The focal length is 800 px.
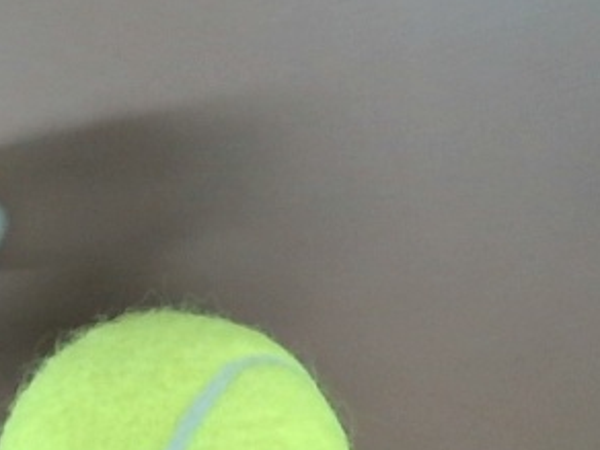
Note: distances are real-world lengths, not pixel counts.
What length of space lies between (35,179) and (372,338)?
0.222m

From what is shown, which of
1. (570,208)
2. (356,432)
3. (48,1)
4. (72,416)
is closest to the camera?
(72,416)

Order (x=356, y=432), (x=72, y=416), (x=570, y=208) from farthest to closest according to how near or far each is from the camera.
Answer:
(x=356, y=432), (x=570, y=208), (x=72, y=416)

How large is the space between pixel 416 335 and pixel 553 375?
3.46 inches

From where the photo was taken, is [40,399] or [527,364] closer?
[40,399]

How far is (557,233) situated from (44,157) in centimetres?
30.2

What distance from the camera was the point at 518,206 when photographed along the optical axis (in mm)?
470

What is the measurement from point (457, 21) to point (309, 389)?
0.339 m

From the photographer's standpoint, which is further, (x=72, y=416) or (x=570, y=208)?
(x=570, y=208)

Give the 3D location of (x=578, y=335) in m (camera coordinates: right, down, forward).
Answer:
(0.165, 0.066, 0.491)

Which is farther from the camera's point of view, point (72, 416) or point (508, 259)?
point (508, 259)

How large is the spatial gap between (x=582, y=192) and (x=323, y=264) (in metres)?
0.153

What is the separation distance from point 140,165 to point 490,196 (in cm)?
20.2

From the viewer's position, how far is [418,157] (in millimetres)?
461

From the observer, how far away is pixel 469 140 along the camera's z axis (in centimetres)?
45.9

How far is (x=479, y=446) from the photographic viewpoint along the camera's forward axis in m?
0.509

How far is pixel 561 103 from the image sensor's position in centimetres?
45.6

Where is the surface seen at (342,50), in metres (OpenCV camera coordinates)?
(0.023, -0.097, 0.444)

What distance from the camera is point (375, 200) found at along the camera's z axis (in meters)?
0.466

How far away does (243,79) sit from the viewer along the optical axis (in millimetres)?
446

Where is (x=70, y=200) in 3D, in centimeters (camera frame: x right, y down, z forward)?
(-13.5, -1.5, 46.0)

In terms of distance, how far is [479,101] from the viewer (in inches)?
17.88

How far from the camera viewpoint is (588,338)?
49.2cm
